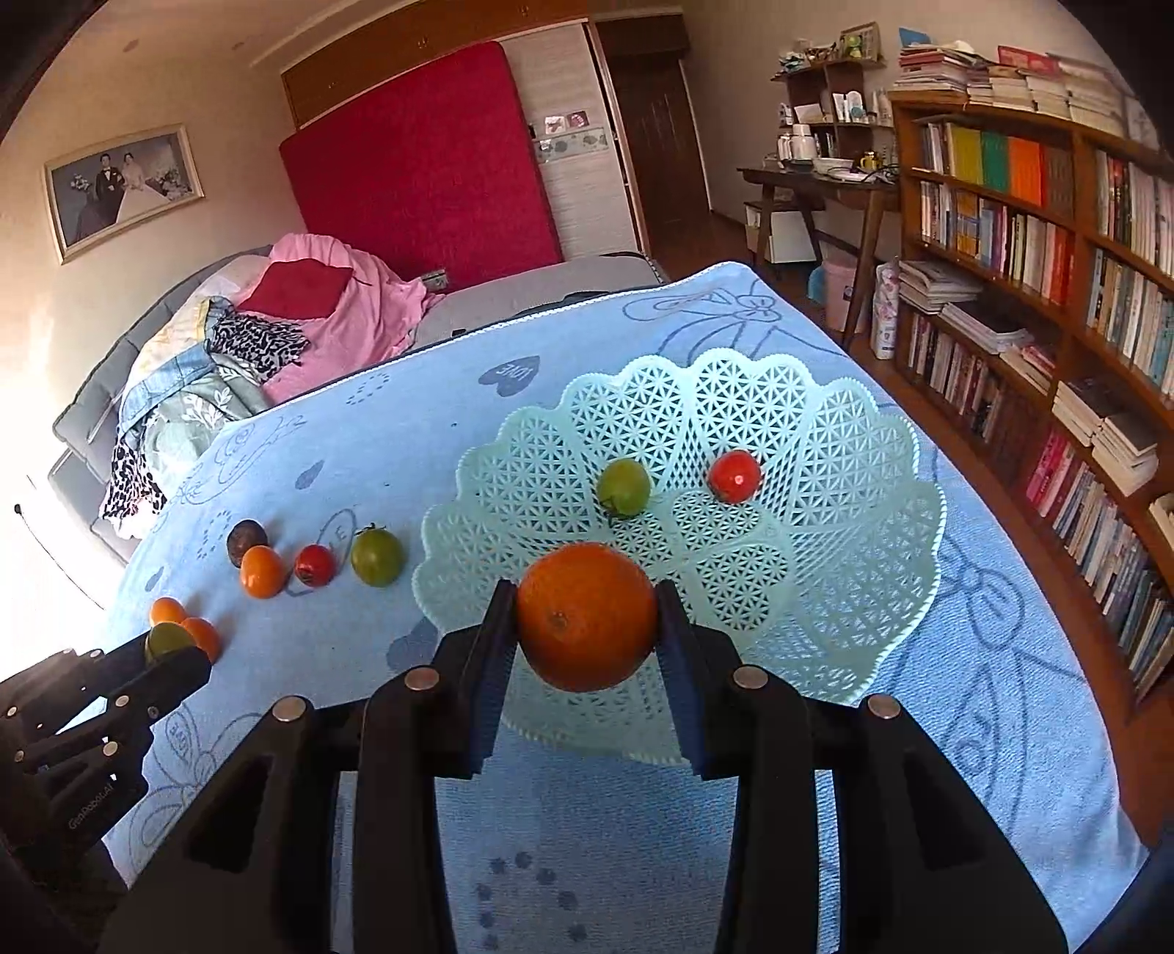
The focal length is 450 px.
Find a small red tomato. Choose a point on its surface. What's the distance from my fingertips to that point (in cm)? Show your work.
Where the fingertips would meet: pixel (585, 606), depth ~ 12.9 cm
Small red tomato: pixel (734, 475), depth ~ 21.5 cm
Forward = object depth - fingertip depth = 21.5 - 12.9 = 8.6 cm
Right of the fingertips ~ 7.5 cm
Down from the fingertips ~ -3.9 cm
Distance = sqrt(forward**2 + right**2 + down**2) = sqrt(8.6**2 + 7.5**2 + (-3.9)**2) = 12.1 cm
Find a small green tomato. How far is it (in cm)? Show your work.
Pixel: (623, 486)
Edges: (617, 517), (630, 457)
Size in pixels = sqrt((630 - 617)**2 + (517 - 457)**2) = 61 px
True size ~ 3.2 cm
Depth = focal length * true size / size in pixels = 450 * 3.2 / 61 = 23.6 cm
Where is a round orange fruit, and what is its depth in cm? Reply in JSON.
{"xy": [585, 617], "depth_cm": 10.1}
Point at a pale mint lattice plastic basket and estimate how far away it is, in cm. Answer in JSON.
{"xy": [844, 609], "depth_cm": 14.3}
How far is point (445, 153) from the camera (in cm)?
230.9
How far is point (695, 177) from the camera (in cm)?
433.6
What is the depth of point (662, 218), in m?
4.469
